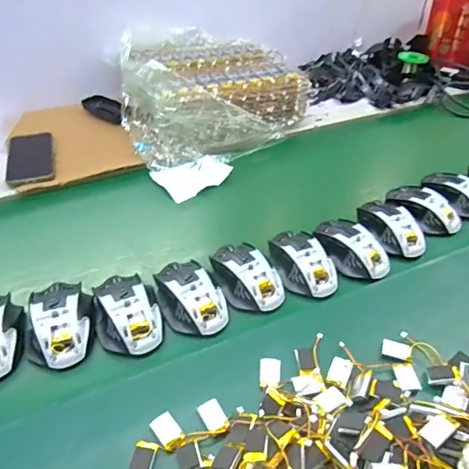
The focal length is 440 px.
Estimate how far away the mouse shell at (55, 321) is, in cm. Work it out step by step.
Opposite edges: (59, 282), (59, 370)
True size ≈ 10.0 cm
Size in pixels = 370 − 282 = 88 px
Distance from the camera = focal length × true size ÷ size in pixels = 440 × 10.0 ÷ 88 = 50.0 cm
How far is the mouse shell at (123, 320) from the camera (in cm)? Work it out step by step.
Opposite edges: (135, 273), (135, 356)
True size ≈ 9.7 cm
Size in pixels = 356 − 273 = 83 px
Distance from the camera = focal length × true size ÷ size in pixels = 440 × 9.7 ÷ 83 = 51.4 cm
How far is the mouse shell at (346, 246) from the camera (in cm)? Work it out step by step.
Opposite edges: (334, 220), (374, 280)
True size ≈ 10.0 cm
Size in pixels = √((374 − 334)² + (280 − 220)²) = 72 px
Distance from the camera = focal length × true size ÷ size in pixels = 440 × 10.0 ÷ 72 = 61.1 cm
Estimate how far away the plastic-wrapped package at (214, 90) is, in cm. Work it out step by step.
Opposite edges: (121, 96), (309, 96)
True size ≈ 37.4 cm
Size in pixels = 309 − 121 = 188 px
Distance from the camera = focal length × true size ÷ size in pixels = 440 × 37.4 ÷ 188 = 87.5 cm
